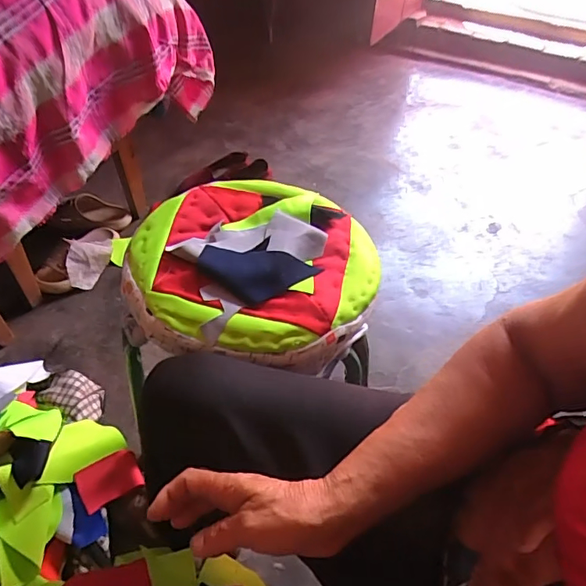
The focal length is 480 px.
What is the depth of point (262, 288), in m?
0.533
